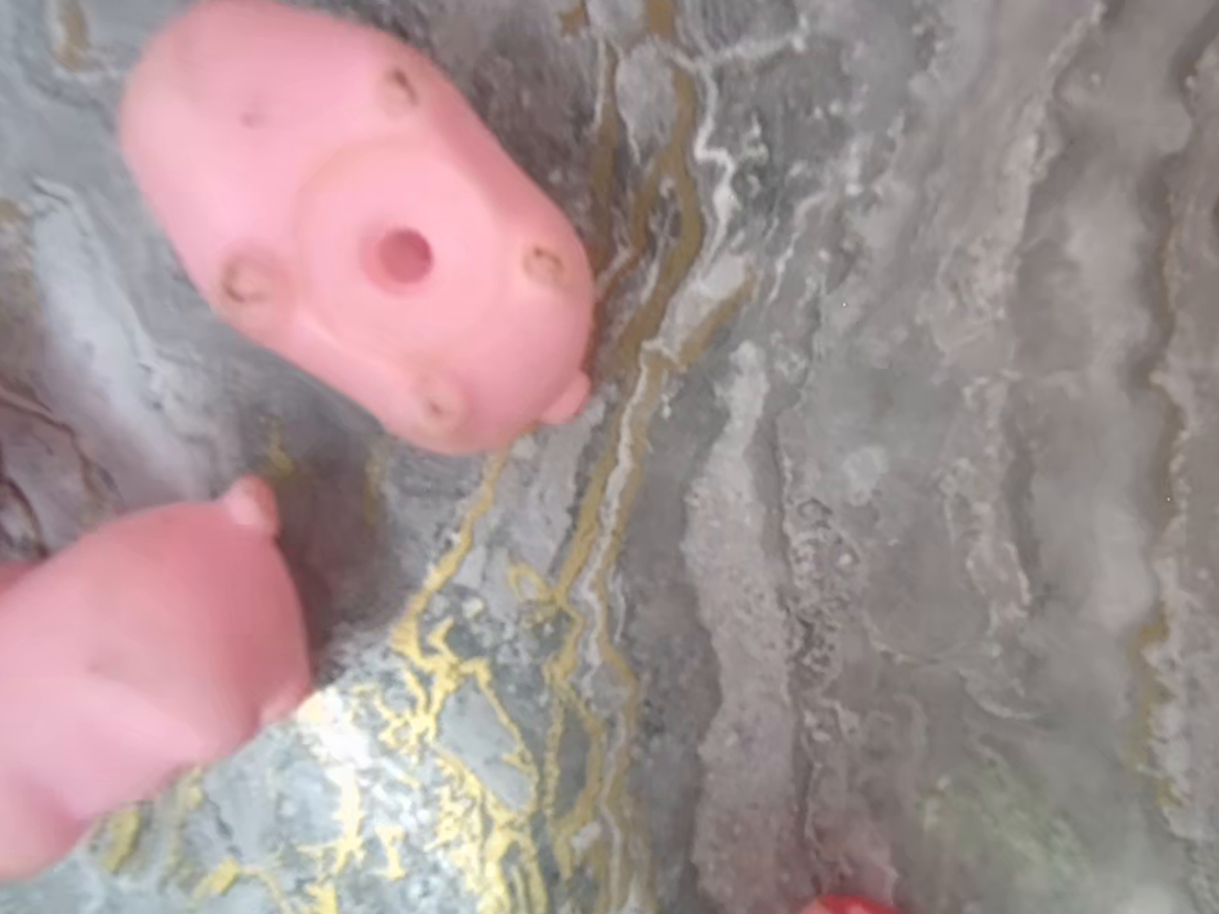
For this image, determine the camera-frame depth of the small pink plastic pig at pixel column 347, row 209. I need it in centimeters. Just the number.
8.8

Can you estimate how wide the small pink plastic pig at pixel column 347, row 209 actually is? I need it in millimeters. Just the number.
30

